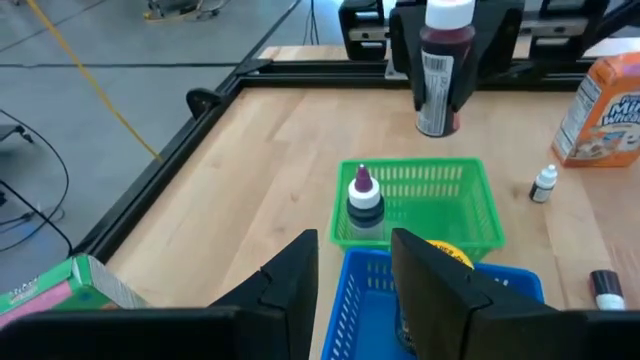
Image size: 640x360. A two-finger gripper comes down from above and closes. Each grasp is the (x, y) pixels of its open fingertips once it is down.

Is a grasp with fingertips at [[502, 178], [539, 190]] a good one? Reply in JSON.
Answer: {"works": false, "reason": "finger_hits_object"}

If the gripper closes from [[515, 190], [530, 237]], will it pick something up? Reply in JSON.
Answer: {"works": false, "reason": "misses"}

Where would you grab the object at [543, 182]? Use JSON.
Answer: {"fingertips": [[521, 183], [560, 197]]}

